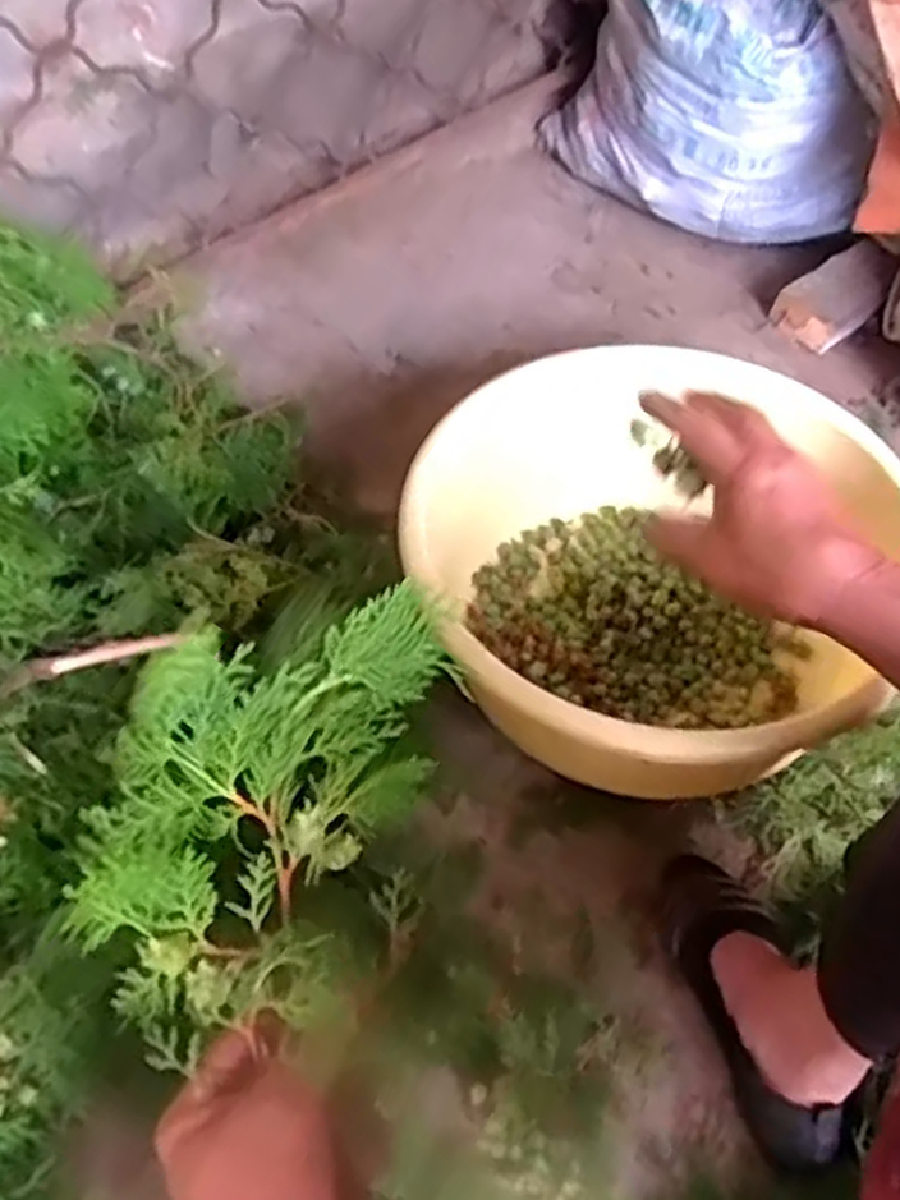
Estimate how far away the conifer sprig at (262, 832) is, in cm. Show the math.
Endpoints: (409, 584), (151, 1063)
Physical span ≈ 20.2 cm
Span in pixels = sqrt((409 - 151)^2 + (1063 - 584)^2) = 544 px
Focal length ≈ 1020 px
Distance = focal length * physical span / span in pixels = 1020 * 20.2 / 544 = 37.9 cm
